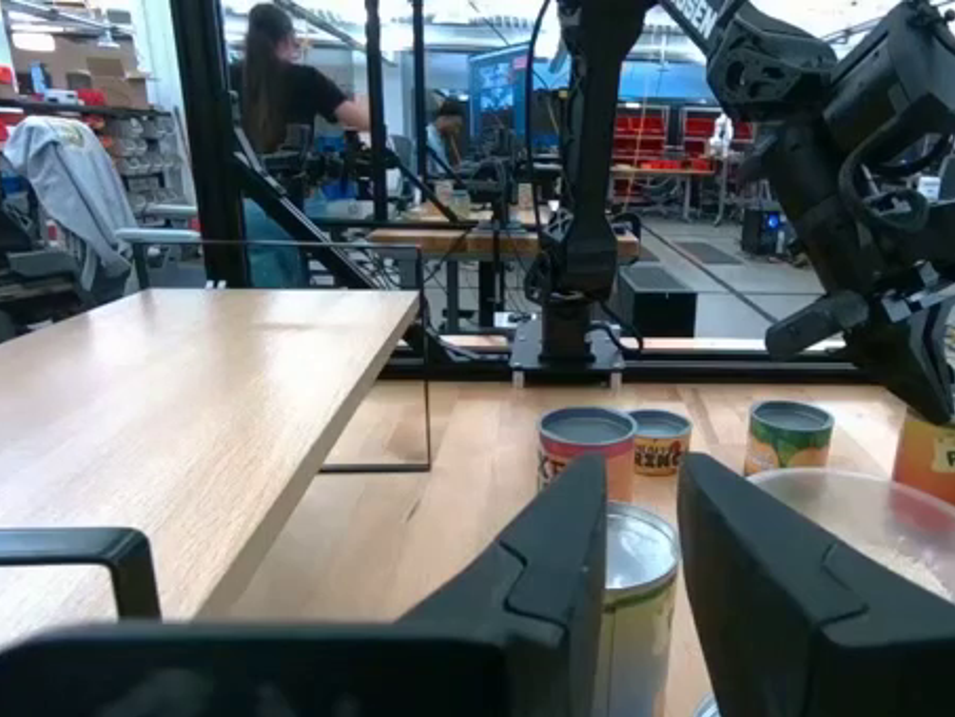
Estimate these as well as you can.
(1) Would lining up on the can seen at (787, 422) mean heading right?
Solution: yes
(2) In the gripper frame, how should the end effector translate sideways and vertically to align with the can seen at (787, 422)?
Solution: right by 5.7 inches and down by 6.2 inches
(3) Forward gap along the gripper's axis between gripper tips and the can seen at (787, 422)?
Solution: about 15.2 inches
